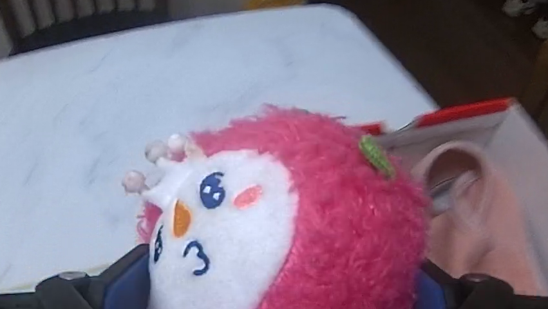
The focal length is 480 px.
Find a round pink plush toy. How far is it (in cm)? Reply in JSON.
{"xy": [283, 232], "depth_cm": 11.5}
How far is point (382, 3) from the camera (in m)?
1.98
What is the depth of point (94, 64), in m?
0.50
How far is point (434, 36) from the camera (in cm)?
183.4
